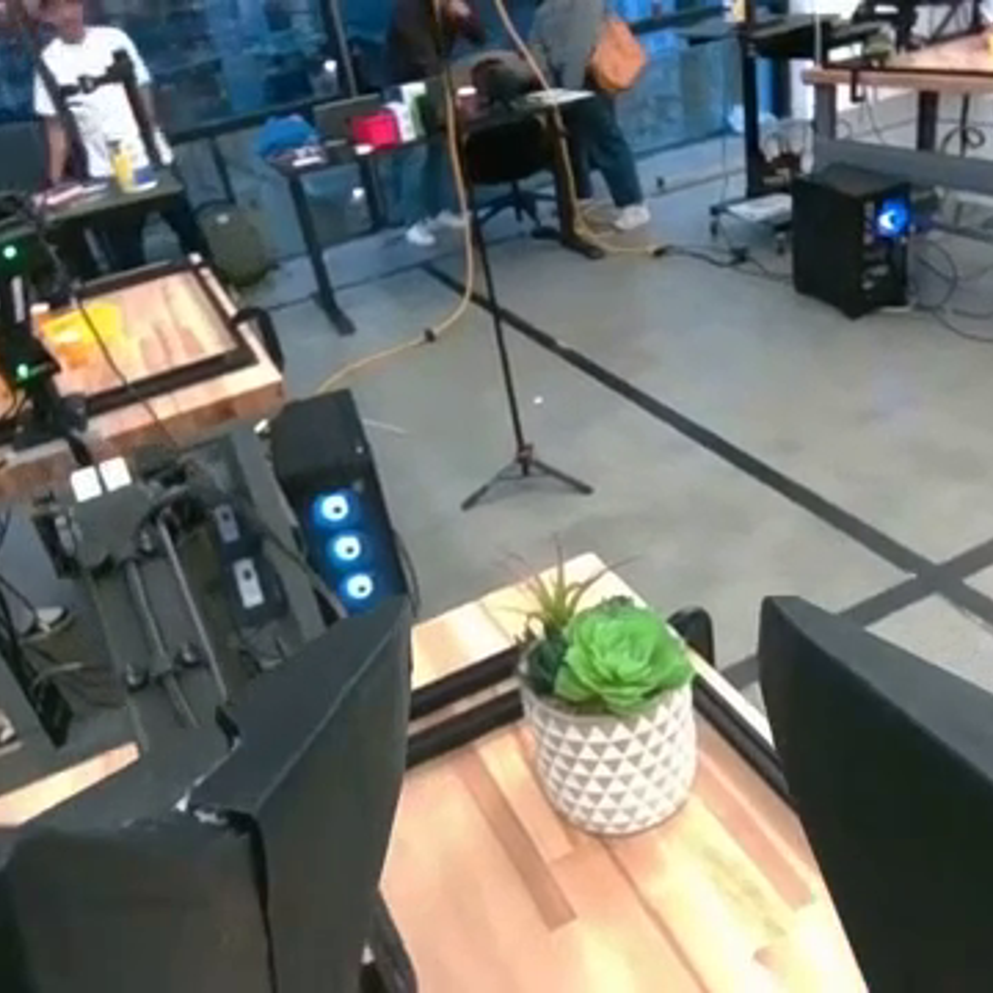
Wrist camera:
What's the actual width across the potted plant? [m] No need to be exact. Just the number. 0.12
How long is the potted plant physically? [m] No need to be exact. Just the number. 0.18
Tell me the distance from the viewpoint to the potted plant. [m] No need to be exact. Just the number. 0.65
